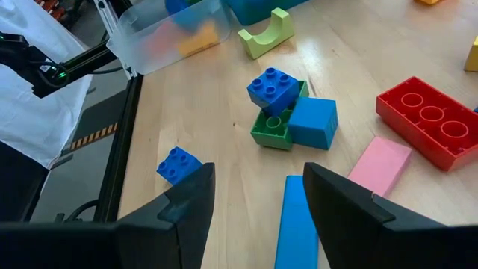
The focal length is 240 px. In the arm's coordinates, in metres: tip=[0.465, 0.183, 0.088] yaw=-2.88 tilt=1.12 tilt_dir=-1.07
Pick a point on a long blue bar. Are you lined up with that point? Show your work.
Long blue bar: pixel (296, 223)
Spot straight below the gripper: (300, 226)
Error right in the image ≈ -0.003 m
Error up in the image ≈ 0.002 m
Image right, in the arm's axes = (cos(yaw), sin(yaw)) = (cos(-2.88), sin(-2.88)) = (-0.966, -0.259)
Image up, in the arm's axes = (-sin(yaw), cos(yaw)) = (0.259, -0.966)
Move = error right × image right + error up × image up = -0.003 × (-0.966, -0.259) + 0.002 × (0.259, -0.966) = (0.003, -0.001) m
Target = tip + move = (0.465, 0.183) + (0.003, -0.001) = (0.468, 0.182) m
Length of the move = √(0.003² + (-0.001)²) = 0.003 m
Lined up (within 0.02 m)? 0.003 < 0.02, so yes
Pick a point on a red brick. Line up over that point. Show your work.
Red brick: pixel (429, 122)
Spot straight below the gripper: (300, 226)
Error right in the image ≈ 0.094 m
Error up in the image ≈ 0.050 m
Image right, in the arm's axes = (cos(yaw), sin(yaw)) = (cos(-2.88), sin(-2.88)) = (-0.966, -0.259)
Image up, in the arm's axes = (-sin(yaw), cos(yaw)) = (0.259, -0.966)
Move = error right × image right + error up × image up = 0.094 × (-0.966, -0.259) + 0.050 × (0.259, -0.966) = (-0.078, -0.073) m
Target = tip + move = (0.465, 0.183) + (-0.078, -0.073) = (0.387, 0.110) m
Length of the move = √((-0.078)² + (-0.073)²) = 0.107 m
Lined up already (within 0.02 m)? 0.107 ≥ 0.02, so no
